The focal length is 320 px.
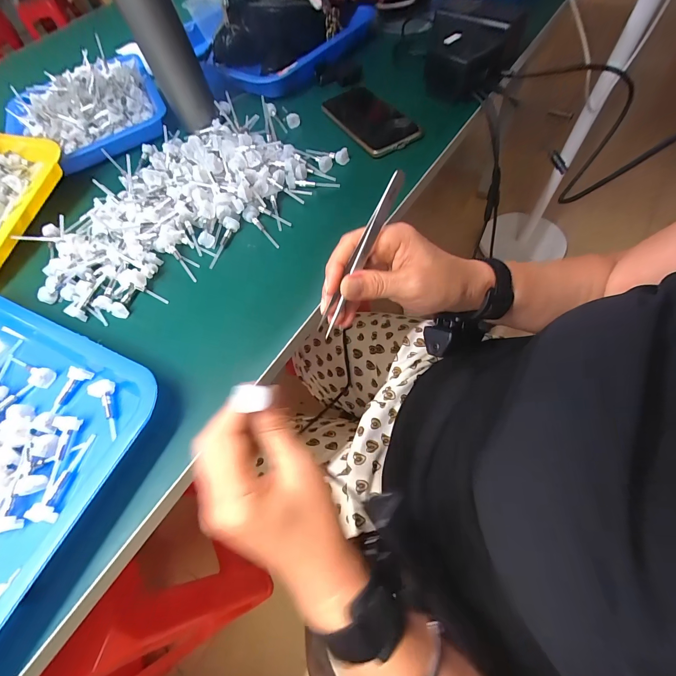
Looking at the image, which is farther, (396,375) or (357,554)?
(396,375)

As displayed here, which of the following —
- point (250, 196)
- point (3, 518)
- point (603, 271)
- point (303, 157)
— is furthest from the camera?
point (303, 157)

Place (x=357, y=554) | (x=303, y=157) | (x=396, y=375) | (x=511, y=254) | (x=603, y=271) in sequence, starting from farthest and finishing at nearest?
(x=511, y=254) → (x=396, y=375) → (x=303, y=157) → (x=603, y=271) → (x=357, y=554)

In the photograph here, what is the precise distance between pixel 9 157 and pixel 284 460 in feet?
1.953

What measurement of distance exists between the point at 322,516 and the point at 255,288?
0.245 meters

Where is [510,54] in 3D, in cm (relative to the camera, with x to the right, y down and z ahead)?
(25.0, -41.3, 46.0)

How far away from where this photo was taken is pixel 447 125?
1.667 ft

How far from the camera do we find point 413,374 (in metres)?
0.473

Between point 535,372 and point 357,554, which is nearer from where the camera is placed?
point 357,554

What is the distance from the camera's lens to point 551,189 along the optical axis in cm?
108.0

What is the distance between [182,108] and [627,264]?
609mm

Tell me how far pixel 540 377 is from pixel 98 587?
38.3 centimetres

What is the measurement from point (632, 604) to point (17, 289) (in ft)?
2.019

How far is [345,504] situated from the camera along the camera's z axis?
404mm

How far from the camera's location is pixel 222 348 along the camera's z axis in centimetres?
32.5

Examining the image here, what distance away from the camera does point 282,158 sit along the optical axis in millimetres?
411

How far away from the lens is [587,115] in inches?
32.61

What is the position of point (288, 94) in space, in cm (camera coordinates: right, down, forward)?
(-8.0, -38.7, 50.4)

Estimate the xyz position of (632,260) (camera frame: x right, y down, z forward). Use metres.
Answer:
(0.275, -0.073, 0.295)

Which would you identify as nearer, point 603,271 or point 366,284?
point 366,284

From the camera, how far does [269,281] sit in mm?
357

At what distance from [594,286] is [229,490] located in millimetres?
370

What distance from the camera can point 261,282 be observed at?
0.356 m
